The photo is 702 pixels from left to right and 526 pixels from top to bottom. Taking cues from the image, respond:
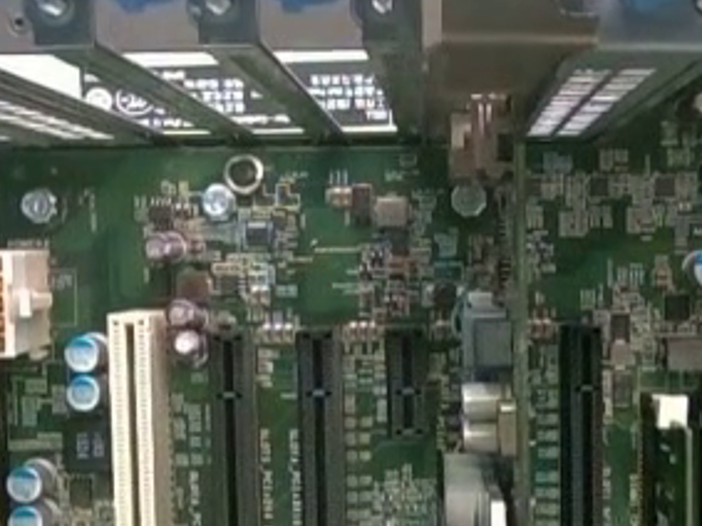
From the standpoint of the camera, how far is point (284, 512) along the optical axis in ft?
0.770

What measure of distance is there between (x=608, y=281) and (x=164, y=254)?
105 millimetres

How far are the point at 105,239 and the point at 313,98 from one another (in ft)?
0.271

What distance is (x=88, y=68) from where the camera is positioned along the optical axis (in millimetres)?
143

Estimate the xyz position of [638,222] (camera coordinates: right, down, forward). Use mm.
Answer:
(68, -10, 226)

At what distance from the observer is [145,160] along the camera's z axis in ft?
0.781

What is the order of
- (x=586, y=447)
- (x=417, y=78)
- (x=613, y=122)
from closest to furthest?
(x=417, y=78) < (x=613, y=122) < (x=586, y=447)

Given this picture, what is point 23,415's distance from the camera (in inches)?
9.43

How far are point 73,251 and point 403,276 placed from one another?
77 millimetres

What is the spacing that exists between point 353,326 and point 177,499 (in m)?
0.058

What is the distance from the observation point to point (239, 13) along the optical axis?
0.411ft

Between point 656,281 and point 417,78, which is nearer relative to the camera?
point 417,78

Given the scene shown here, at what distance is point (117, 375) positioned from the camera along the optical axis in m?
0.227

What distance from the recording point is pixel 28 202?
0.241 m

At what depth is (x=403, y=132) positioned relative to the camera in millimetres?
224

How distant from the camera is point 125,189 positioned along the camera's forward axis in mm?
239

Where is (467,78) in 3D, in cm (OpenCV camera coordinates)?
(1.7, -2.7, 14.3)

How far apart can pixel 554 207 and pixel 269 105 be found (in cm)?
7.8

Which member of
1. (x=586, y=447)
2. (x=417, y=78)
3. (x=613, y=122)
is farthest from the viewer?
(x=586, y=447)

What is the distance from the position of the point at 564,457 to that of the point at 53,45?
0.150 m

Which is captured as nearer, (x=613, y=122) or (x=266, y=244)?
(x=613, y=122)

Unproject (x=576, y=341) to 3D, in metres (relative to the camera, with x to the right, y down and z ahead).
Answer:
(0.053, 0.018, 0.225)

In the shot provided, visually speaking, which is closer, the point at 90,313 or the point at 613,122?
the point at 613,122
